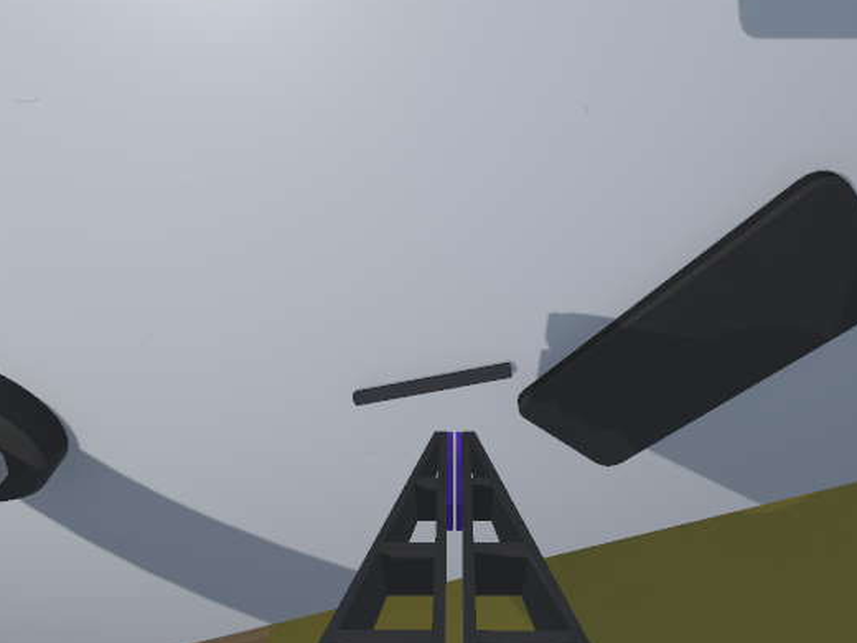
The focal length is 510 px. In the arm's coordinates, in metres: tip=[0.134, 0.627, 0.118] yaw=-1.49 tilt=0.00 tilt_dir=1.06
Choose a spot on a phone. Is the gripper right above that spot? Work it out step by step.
Phone: pixel (722, 322)
Spot straight below the gripper: (455, 280)
Offset right in the picture ≈ 0.105 m
Offset up in the picture ≈ -0.013 m
Picture right, in the arm's axes = (cos(yaw), sin(yaw)) = (cos(-1.49), sin(-1.49)) = (0.081, -0.997)
Picture up, in the arm's axes = (-sin(yaw), cos(yaw)) = (0.997, 0.081)
Move = offset right × picture right + offset up × picture up = 0.105 × (0.081, -0.997) + (-0.013) × (0.997, 0.081) = (-0.004, -0.106) m
Target = tip + move = (0.134, 0.627) + (-0.004, -0.106) = (0.130, 0.521) m
Distance to move = √((-0.004)² + (-0.106)²) = 0.106 m
Lined up (within 0.02 m)? 0.106 ≥ 0.02, so no
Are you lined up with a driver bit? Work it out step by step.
Driver bit: pixel (432, 384)
Spot straight below the gripper: (455, 280)
Offset right in the picture ≈ -0.010 m
Offset up in the picture ≈ -0.050 m
Picture right, in the arm's axes = (cos(yaw), sin(yaw)) = (cos(-1.49), sin(-1.49)) = (0.081, -0.997)
Picture up, in the arm's axes = (-sin(yaw), cos(yaw)) = (0.997, 0.081)
Move = offset right × picture right + offset up × picture up = -0.010 × (0.081, -0.997) + (-0.050) × (0.997, 0.081) = (-0.051, 0.006) m
Target = tip + move = (0.134, 0.627) + (-0.051, 0.006) = (0.083, 0.633) m
Distance to move = √((-0.051)² + 0.006²) = 0.051 m
Lined up (within 0.02 m)? 0.051 ≥ 0.02, so no
